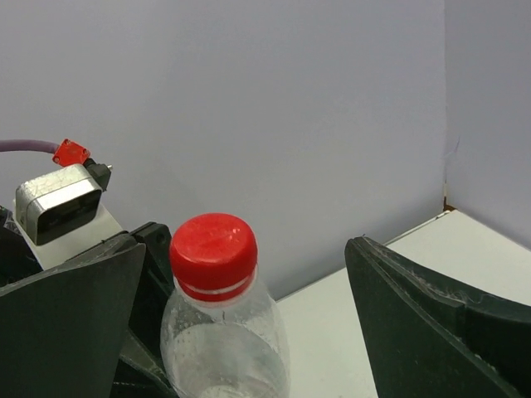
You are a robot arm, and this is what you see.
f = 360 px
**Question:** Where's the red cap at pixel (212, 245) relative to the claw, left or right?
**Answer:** left

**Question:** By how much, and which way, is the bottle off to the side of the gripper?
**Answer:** left 0.5 cm

